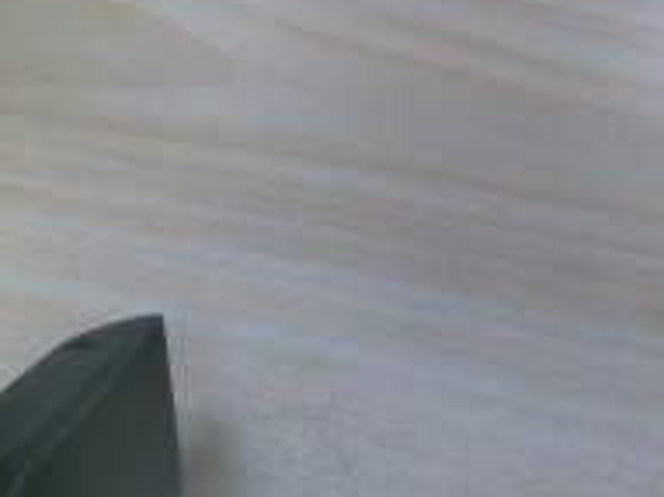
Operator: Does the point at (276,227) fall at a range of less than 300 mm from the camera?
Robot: Yes
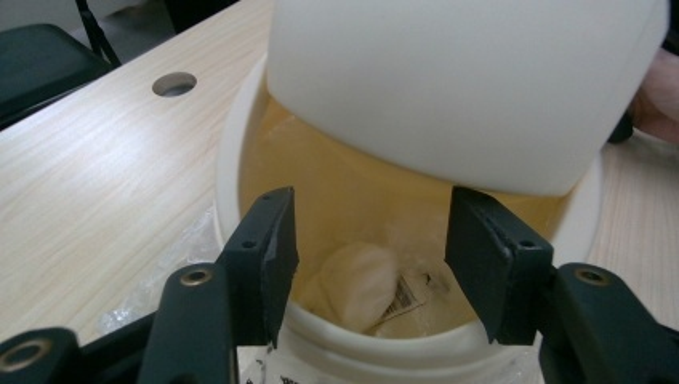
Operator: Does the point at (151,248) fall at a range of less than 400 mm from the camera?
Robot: Yes
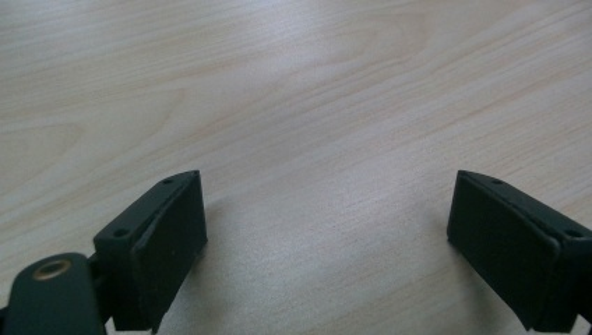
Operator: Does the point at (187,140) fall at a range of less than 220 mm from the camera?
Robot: Yes
